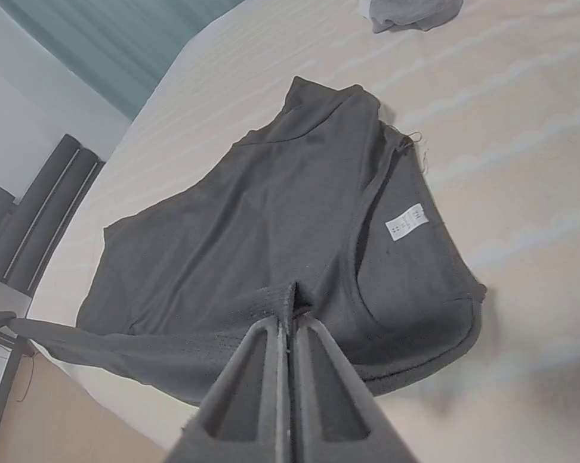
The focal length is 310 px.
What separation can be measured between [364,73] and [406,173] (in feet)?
0.603

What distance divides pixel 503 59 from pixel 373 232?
22.3 cm

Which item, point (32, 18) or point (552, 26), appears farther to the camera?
point (32, 18)

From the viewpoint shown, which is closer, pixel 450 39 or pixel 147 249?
pixel 450 39

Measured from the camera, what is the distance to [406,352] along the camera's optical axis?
19.0 cm

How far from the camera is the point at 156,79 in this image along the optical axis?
6.522ft

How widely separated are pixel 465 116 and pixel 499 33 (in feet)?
0.422

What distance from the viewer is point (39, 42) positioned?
1.730 m

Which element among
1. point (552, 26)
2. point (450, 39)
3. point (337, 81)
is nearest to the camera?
point (552, 26)

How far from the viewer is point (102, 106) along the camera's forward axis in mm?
2247

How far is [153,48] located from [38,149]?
1.208m

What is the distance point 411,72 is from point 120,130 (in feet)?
8.966

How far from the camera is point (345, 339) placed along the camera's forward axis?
0.229 metres

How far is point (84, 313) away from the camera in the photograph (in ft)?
1.631

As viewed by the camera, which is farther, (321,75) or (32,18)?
(32,18)

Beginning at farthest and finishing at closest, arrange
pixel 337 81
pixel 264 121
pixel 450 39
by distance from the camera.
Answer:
pixel 264 121 → pixel 337 81 → pixel 450 39

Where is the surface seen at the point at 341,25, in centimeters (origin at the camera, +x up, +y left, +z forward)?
(35.4, -9.5, 45.8)

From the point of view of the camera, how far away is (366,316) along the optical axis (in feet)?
0.747

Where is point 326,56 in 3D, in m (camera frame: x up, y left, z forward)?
(0.273, -0.061, 0.435)

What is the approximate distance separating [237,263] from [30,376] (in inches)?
90.06

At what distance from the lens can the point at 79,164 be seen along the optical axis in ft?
6.834

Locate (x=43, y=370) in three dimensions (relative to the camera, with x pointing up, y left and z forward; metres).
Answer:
(-0.917, 1.451, 1.522)

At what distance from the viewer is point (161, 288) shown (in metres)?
0.393
